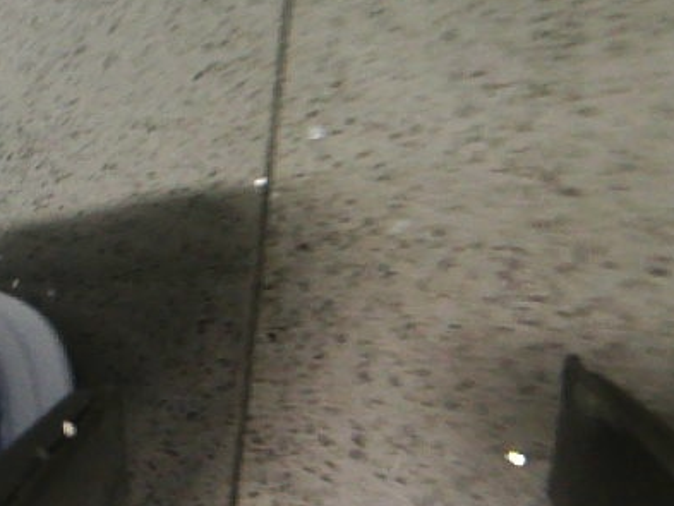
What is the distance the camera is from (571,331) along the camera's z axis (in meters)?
0.176

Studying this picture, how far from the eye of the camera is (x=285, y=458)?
0.207 m

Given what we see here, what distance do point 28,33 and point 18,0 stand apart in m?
0.019

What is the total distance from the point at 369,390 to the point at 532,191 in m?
0.059

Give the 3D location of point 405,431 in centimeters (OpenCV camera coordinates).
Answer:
(1.5, 4.0, 19.1)

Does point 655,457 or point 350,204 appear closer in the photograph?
point 655,457

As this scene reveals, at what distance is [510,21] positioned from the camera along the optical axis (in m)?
0.199

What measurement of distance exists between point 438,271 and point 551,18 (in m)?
0.064

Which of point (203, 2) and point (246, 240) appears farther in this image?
point (203, 2)

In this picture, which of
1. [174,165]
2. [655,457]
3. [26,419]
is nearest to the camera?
[655,457]

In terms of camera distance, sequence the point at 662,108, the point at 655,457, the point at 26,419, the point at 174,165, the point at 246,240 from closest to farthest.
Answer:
1. the point at 655,457
2. the point at 662,108
3. the point at 26,419
4. the point at 246,240
5. the point at 174,165

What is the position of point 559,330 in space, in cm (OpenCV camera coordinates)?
(4.6, 1.6, 17.7)

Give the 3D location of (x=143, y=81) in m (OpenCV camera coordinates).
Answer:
(-0.062, -0.055, 0.268)

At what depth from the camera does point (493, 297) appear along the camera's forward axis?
187mm

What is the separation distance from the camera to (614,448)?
95 mm

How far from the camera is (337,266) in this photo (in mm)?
211

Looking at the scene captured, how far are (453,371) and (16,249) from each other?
16.5 cm

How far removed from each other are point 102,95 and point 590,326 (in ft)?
0.587

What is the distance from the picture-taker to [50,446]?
95mm

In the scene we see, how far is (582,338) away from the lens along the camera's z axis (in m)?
0.174

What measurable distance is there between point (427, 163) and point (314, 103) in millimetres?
41

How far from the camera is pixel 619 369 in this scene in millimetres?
169
